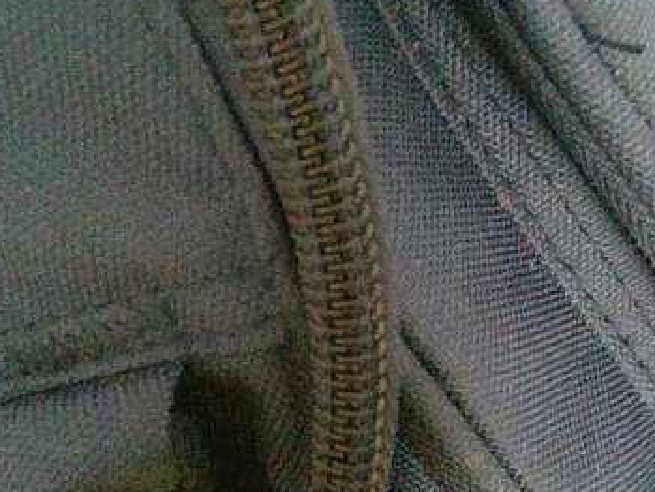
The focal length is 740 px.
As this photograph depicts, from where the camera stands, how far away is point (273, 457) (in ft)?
0.25

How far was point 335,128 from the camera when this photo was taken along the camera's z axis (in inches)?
2.44

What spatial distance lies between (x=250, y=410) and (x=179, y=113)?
3.0 cm

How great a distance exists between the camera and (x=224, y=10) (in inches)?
2.41

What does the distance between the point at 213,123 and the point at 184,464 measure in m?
0.04

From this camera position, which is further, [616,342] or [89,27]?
[616,342]

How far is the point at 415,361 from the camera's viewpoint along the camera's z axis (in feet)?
0.27

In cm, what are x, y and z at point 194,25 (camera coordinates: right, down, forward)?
(-1.2, -1.9, 6.5)

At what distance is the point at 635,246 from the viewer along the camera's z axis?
0.09m

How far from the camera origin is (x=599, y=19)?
83 millimetres

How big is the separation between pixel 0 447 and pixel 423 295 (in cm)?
4.8

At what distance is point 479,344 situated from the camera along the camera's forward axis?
8.6 cm

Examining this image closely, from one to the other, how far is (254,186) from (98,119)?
0.02 meters

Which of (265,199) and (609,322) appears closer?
(265,199)

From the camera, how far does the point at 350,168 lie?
6.3 centimetres

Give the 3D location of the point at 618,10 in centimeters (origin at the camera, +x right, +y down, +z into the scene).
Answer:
(3.3, -2.6, 8.4)

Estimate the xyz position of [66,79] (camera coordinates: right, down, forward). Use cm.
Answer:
(-2.5, -1.6, 7.0)

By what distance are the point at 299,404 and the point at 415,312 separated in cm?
1.7

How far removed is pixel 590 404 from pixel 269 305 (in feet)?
0.15

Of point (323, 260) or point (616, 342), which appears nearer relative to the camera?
point (323, 260)

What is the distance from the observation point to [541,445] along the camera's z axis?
0.292 ft
